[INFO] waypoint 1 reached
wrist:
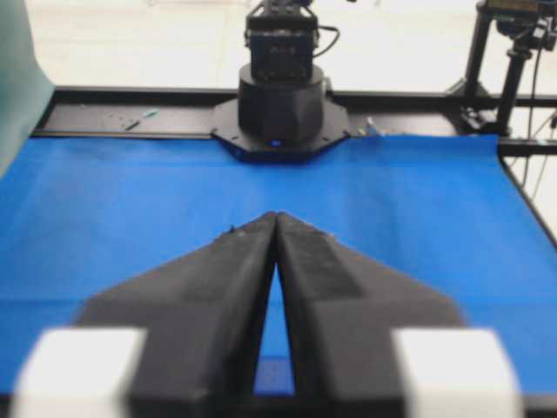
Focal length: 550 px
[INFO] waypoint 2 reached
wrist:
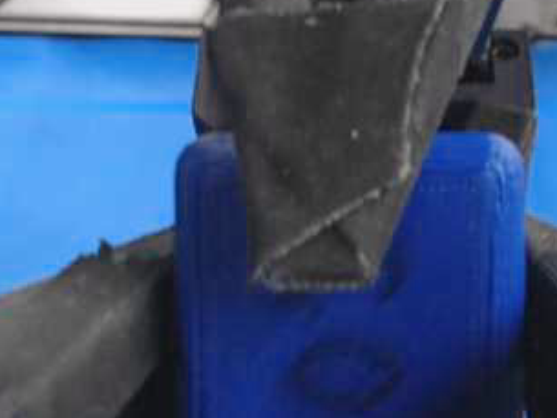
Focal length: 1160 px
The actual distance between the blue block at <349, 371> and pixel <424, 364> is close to 9 mm.
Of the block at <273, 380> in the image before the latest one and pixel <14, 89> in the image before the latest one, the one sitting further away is pixel <14, 89> in the image before the latest one.
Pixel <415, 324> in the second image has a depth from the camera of 136 mm.
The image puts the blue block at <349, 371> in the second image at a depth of 137 mm.
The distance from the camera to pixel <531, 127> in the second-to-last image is 868 mm.
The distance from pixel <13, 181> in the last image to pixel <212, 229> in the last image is 505 mm.
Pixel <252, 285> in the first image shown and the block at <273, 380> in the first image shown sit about 367 mm from each other.
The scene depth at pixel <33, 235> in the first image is 617 mm.
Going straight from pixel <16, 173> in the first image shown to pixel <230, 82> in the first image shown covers 1546 mm.
